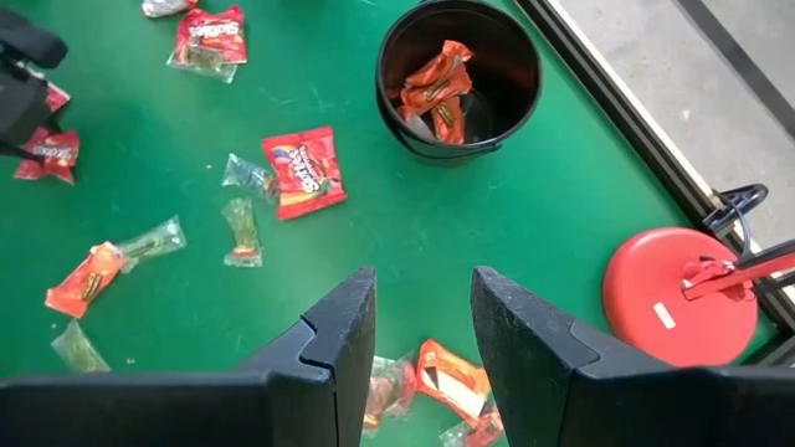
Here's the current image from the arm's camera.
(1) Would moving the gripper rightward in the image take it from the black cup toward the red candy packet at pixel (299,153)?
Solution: no
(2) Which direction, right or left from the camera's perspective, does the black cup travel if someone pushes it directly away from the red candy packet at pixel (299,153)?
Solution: right
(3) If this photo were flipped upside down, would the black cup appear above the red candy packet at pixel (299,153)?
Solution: no
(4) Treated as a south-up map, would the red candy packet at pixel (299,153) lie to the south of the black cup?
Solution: no
